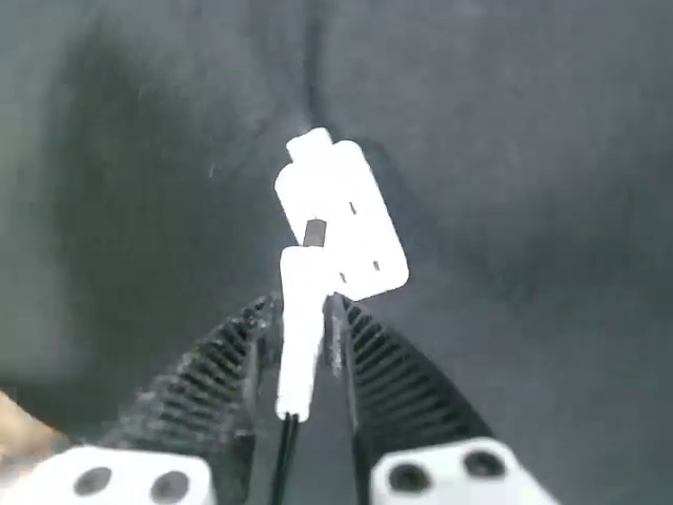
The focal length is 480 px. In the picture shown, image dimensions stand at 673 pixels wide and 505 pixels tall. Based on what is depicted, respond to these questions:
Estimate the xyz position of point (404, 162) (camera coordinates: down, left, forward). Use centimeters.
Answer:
(-2.9, -2.5, 16.4)

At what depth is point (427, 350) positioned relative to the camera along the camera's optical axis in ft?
0.62

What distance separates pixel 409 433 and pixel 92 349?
0.534 ft

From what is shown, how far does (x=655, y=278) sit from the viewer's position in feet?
0.56

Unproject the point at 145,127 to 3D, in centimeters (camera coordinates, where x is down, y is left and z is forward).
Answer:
(-4.1, 6.5, 16.7)

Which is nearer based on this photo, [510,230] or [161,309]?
[510,230]

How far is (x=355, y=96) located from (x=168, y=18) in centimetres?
6.5

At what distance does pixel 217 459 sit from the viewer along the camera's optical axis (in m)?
0.08

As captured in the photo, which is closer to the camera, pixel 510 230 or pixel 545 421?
pixel 510 230

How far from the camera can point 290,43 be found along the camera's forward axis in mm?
154

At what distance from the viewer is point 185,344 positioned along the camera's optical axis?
0.645 feet

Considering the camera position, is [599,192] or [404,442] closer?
[404,442]

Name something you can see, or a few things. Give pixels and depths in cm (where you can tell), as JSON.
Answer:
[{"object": "outlet block", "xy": [353, 210], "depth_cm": 15.4}, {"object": "white plug", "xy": [301, 279]}]

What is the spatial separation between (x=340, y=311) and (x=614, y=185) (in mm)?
106

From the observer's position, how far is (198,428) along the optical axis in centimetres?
8.6

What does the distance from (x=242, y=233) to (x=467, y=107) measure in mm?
90

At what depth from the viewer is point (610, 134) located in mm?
156

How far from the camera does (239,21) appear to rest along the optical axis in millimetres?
153
